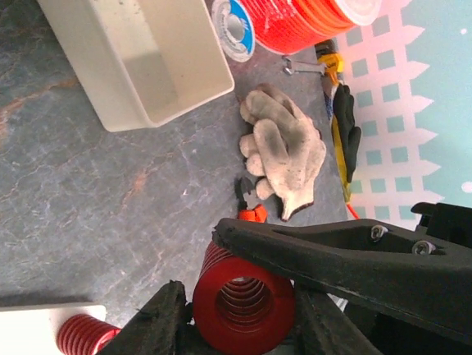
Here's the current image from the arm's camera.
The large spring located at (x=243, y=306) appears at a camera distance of 100 millimetres.
